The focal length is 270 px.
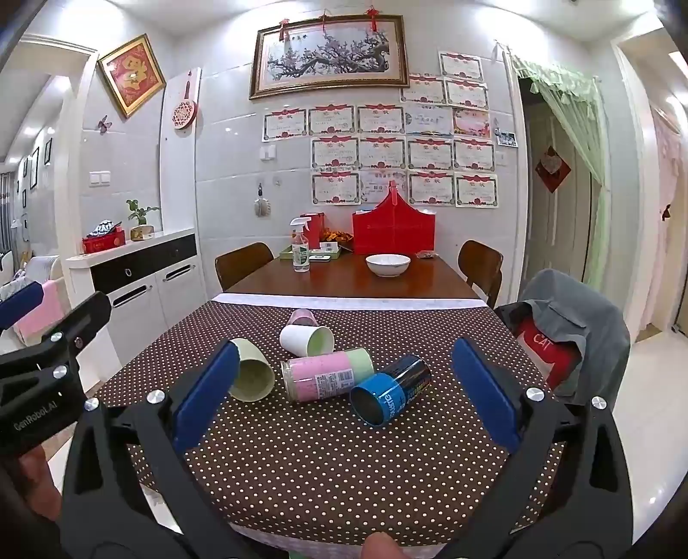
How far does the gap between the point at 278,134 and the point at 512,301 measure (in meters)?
1.84

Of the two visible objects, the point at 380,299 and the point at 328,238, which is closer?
the point at 380,299

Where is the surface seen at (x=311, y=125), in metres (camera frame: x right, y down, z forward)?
(-0.199, -0.821, 1.389)

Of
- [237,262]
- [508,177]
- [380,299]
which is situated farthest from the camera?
[508,177]

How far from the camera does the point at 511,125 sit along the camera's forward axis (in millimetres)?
1224

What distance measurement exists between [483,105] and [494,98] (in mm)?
111

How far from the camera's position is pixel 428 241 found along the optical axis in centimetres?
129.4

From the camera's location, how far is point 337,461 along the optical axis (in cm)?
25.9

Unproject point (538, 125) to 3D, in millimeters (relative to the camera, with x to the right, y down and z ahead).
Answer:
(1761, -1283, 1682)

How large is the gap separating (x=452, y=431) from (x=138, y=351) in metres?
1.47

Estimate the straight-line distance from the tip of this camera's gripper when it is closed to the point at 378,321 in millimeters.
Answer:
516

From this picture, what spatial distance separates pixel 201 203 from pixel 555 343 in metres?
2.00

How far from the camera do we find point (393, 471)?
0.24 meters

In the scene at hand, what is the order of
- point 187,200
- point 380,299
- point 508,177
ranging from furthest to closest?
point 187,200 > point 508,177 > point 380,299

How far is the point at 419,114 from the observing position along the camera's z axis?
51.20 inches

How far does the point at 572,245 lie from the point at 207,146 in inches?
113.46

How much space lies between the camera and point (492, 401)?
7.1 cm

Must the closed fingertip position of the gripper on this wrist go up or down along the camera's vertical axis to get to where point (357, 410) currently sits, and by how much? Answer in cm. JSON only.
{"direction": "down", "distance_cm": 16.9}

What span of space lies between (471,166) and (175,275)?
1907mm

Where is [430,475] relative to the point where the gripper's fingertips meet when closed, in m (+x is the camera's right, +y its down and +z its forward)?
(0.098, 0.209, 0.097)

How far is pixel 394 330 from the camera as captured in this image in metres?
0.58

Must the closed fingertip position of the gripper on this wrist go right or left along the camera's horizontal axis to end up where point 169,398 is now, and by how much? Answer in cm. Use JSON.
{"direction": "left", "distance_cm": 5.6}

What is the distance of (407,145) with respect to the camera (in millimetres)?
1361

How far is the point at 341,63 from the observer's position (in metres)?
1.25

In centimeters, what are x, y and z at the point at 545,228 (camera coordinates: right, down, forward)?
(183.5, -34.6, 191.2)

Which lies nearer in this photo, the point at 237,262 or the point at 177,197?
the point at 237,262

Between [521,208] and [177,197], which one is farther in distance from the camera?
[177,197]
